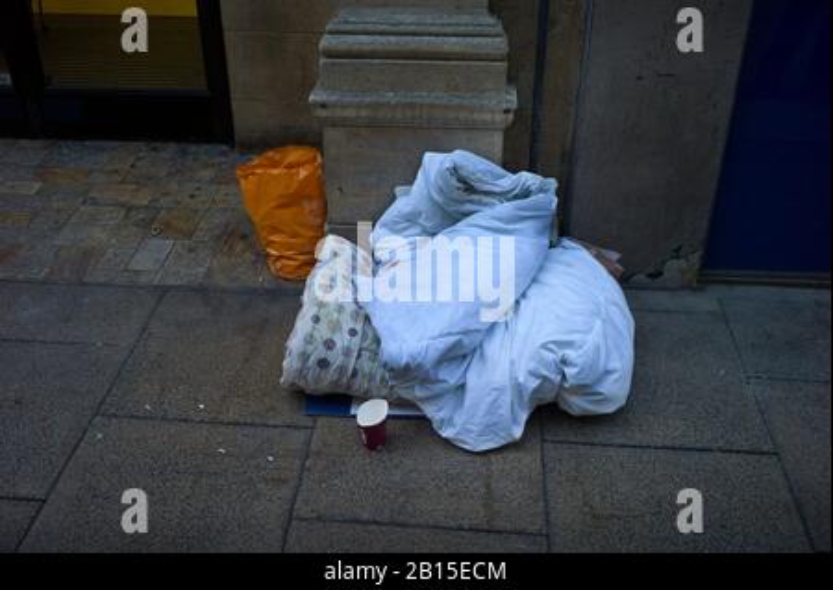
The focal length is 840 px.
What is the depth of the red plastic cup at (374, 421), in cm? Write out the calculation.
Endpoints: (373, 398), (370, 449)
Physical span ≈ 21.9 cm
Span in pixels = √((373 - 370)² + (449 - 398)²) = 51 px
Distance = focal length · physical span / span in pixels = 840 · 21.9 / 51 = 360.7 cm
